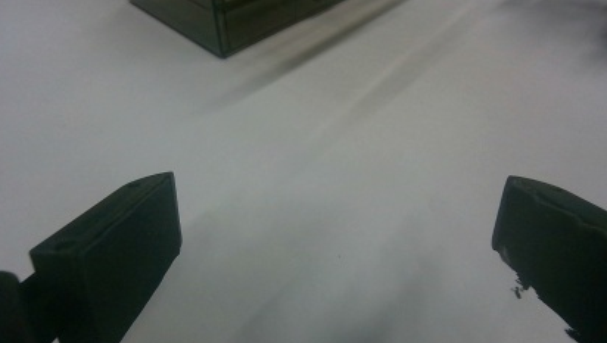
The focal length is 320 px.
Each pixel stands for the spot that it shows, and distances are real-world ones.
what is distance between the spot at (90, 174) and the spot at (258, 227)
0.092 m
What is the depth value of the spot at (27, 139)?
0.175 m
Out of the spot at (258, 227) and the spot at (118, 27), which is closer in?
the spot at (258, 227)
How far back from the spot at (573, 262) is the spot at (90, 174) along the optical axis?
0.098 m
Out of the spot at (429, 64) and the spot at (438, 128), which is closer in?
the spot at (438, 128)
